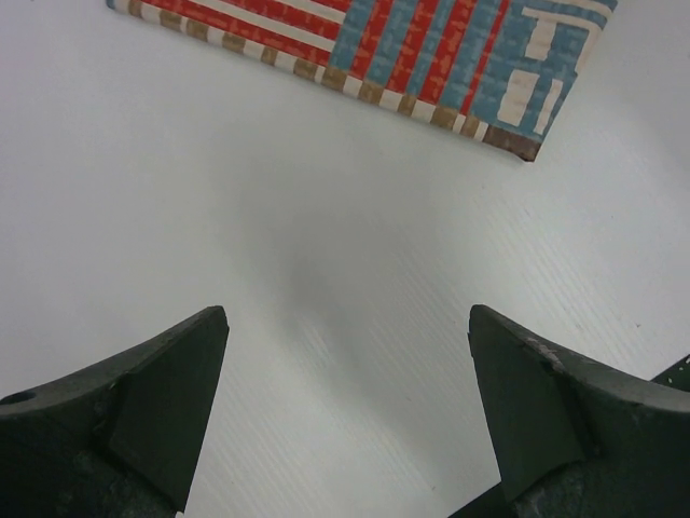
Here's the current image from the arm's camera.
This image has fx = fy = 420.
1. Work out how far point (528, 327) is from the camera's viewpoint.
Approximately 261 mm.
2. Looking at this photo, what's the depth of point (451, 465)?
267 mm from the camera.
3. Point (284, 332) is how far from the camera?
About 268 mm.
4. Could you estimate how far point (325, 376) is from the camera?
Estimated at 268 mm.
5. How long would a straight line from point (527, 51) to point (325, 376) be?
It's about 234 mm.
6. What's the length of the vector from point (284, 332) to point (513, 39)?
I get 228 mm.
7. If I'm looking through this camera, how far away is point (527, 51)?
It's about 249 mm away.
